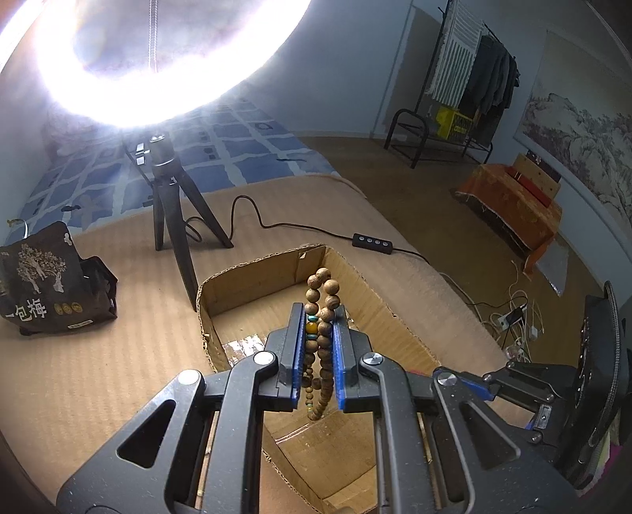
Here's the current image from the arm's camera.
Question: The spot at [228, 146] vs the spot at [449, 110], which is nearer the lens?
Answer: the spot at [228, 146]

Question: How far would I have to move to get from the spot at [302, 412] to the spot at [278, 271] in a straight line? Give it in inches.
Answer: 6.4 inches

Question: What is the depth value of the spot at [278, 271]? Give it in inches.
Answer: 11.2 inches

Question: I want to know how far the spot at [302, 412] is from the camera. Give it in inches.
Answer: 8.0 inches

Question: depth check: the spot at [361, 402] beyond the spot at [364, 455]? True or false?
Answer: false

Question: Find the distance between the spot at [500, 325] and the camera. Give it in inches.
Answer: 27.8 inches

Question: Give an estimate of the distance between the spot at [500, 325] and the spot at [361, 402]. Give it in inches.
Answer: 38.3 inches

